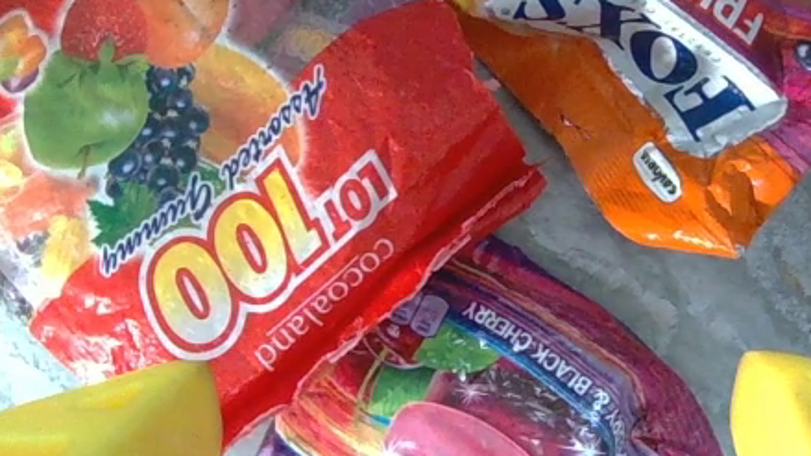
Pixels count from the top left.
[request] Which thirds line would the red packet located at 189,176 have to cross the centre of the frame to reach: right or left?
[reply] right
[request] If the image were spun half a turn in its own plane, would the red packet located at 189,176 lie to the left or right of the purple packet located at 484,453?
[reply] right
